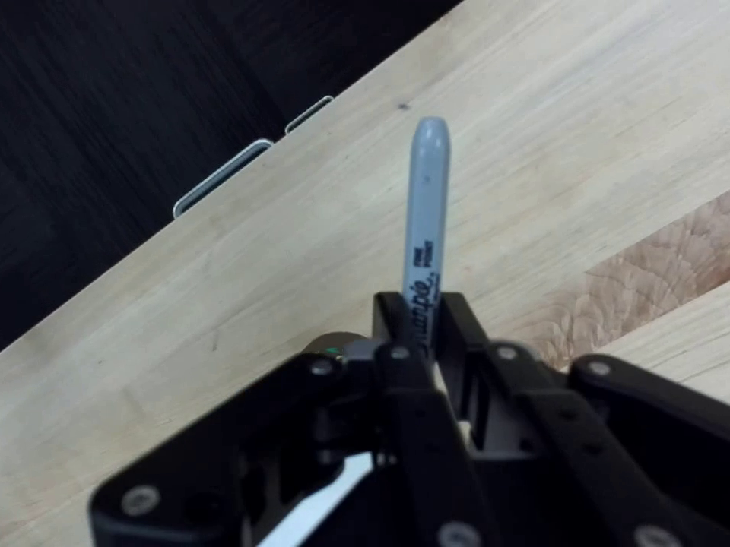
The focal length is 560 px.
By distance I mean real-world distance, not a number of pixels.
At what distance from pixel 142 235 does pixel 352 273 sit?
108.0 centimetres

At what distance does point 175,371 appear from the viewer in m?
0.349

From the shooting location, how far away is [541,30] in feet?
0.928

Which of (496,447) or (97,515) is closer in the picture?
(97,515)

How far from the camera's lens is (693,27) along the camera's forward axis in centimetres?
27.7

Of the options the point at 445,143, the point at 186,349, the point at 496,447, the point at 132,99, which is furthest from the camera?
the point at 132,99

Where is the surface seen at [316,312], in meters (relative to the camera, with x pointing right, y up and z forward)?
(-0.029, -0.023, 0.330)

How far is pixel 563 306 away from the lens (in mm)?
315

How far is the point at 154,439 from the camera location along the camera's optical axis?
14.29 inches

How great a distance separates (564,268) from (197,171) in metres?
1.054

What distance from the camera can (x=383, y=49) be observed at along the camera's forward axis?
1.126m

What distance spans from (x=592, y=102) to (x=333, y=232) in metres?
0.148

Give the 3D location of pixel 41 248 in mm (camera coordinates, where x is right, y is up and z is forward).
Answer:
(-785, 60, 1297)

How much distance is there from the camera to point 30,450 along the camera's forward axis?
14.79 inches

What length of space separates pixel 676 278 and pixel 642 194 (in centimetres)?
4.9

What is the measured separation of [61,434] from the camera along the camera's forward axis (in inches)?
14.55

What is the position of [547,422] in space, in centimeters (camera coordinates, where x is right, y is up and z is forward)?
(3.1, -2.6, 9.9)

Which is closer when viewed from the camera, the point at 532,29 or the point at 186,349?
the point at 532,29

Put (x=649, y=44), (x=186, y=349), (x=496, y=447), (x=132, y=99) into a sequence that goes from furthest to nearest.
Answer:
(x=132, y=99) > (x=186, y=349) > (x=649, y=44) > (x=496, y=447)

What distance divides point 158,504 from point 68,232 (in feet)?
4.538

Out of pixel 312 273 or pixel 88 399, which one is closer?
pixel 312 273

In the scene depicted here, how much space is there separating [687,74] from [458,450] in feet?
0.879

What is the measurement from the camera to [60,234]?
4.209 feet
